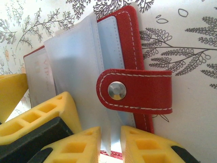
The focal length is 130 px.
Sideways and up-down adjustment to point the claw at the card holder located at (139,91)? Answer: 0.015 m right, 0.036 m up
